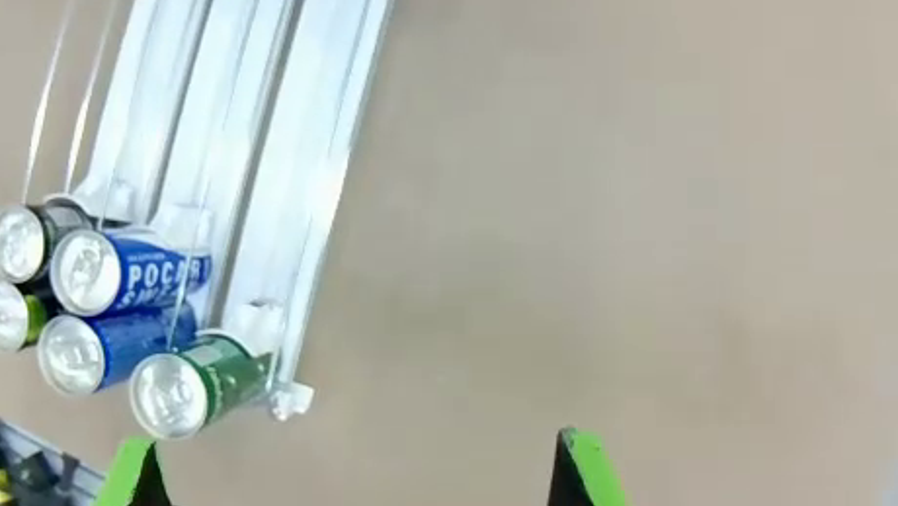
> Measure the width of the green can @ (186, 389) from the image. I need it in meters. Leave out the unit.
0.044
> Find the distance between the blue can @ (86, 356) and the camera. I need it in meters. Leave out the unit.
0.407
